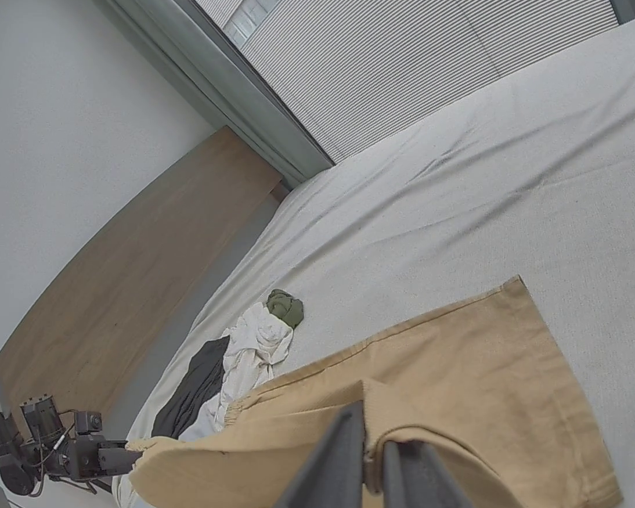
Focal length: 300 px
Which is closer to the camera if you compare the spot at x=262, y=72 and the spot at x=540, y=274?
The spot at x=540, y=274.

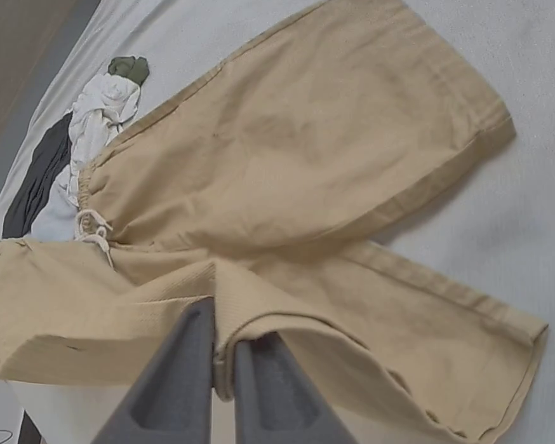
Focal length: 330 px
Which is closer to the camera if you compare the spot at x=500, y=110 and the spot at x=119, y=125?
The spot at x=500, y=110.

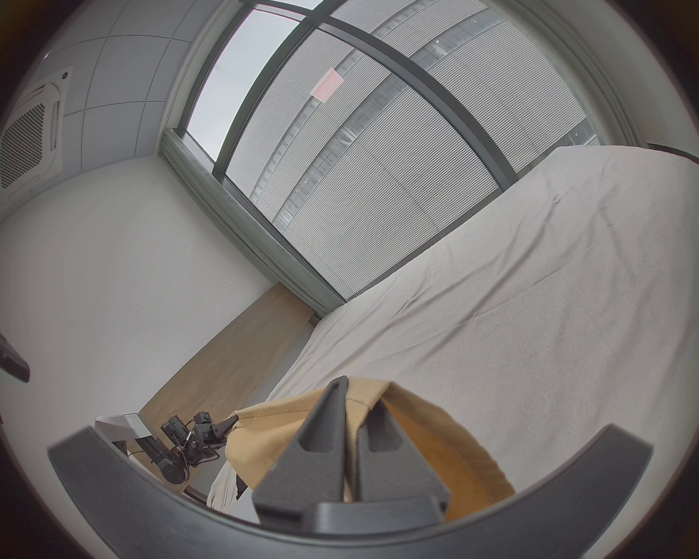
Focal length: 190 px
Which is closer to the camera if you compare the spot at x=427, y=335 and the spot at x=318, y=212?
The spot at x=427, y=335.

